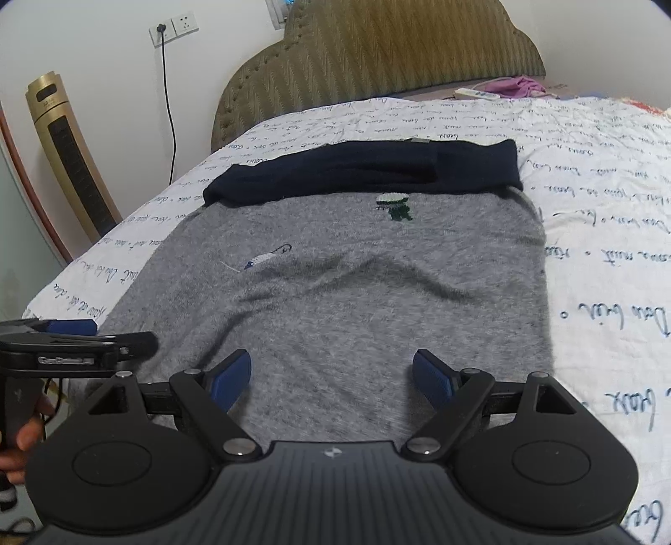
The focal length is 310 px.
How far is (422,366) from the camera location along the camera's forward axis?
0.132 metres

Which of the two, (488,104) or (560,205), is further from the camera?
(488,104)

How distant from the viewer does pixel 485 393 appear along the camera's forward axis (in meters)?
0.084

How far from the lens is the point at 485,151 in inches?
13.94

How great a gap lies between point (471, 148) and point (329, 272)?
309mm

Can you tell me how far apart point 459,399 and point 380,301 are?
12.6 cm

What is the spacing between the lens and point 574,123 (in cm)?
44.8

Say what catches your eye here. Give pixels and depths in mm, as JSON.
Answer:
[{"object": "grey sweater", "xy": [335, 293], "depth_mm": 222}, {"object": "headboard", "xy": [377, 58], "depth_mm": 1064}]

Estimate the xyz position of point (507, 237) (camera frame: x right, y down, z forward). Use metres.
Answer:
(0.140, -0.034, 0.222)

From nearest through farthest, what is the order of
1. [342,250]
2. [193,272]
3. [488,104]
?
[342,250]
[193,272]
[488,104]

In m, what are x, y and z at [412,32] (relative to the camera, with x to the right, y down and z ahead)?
(0.360, -1.104, 1.047)

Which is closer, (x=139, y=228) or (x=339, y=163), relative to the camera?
(x=339, y=163)

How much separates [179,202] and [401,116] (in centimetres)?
49.8

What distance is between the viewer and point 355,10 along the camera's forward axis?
0.914 meters

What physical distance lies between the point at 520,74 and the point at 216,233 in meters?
2.079

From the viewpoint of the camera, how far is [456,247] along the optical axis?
220 millimetres

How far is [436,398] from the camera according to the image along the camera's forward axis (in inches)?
4.40

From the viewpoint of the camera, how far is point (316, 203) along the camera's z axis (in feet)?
1.148
